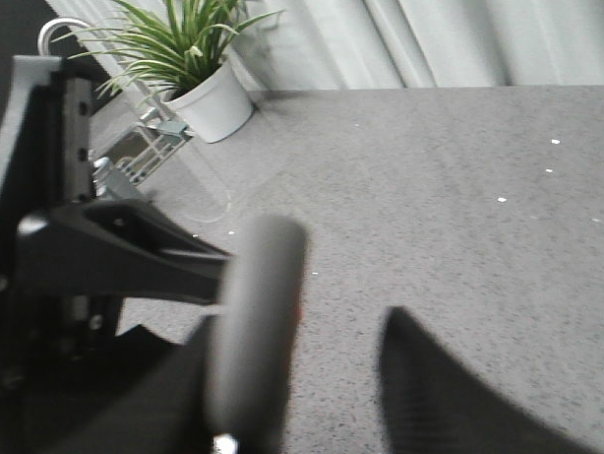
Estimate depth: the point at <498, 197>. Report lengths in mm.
508 millimetres
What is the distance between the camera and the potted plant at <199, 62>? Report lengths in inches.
40.2 inches
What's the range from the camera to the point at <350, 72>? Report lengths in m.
0.900 metres
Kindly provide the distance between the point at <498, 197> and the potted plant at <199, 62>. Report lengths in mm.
739 millimetres
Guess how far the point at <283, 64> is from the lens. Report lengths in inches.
40.6 inches
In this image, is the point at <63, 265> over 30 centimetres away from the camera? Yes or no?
no
